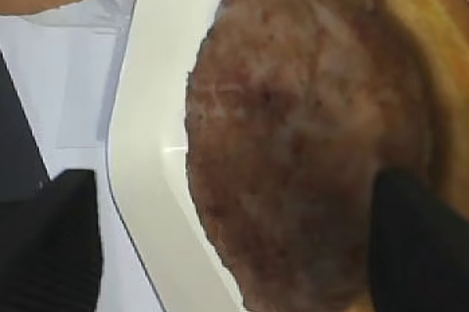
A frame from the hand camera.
<question>Relative to the gripper's current aim, how far over and up or down is the meat patty seen at x=309, y=90?</question>
<answer>right: 17 millimetres, then up: 7 millimetres</answer>
<question>Project the fingertip-to-meat patty seen at x=309, y=90 vector onto the approach axis: how long is it?
a: 57 millimetres
b: 90 millimetres
c: 36 millimetres</question>
<answer>c</answer>
